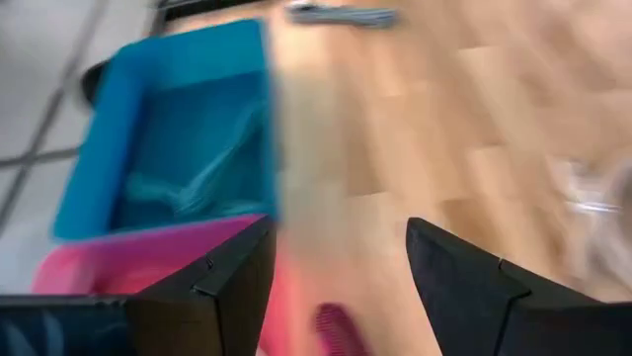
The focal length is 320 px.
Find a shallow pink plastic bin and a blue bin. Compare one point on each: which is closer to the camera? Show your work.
Shallow pink plastic bin: pixel (113, 265), depth ≈ 28.1 cm
Blue bin: pixel (188, 78), depth ≈ 42.0 cm
Depths: 28.1 < 42.0
Closer: shallow pink plastic bin
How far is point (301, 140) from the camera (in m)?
0.351
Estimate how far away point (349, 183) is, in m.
0.315
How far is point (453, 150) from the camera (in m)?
0.317
